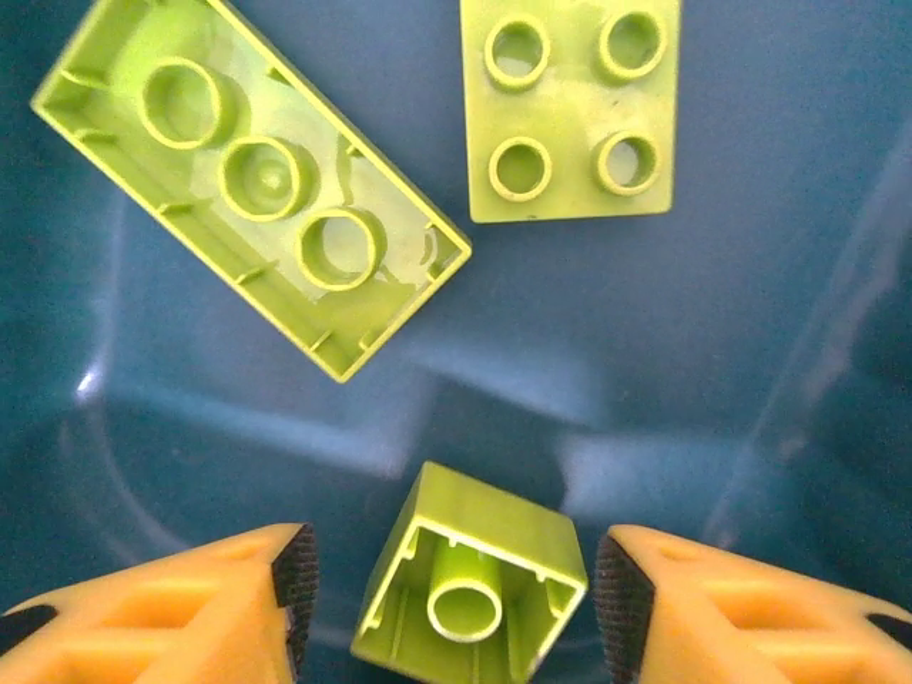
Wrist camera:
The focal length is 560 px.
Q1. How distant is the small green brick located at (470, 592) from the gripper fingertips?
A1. About 13 mm.

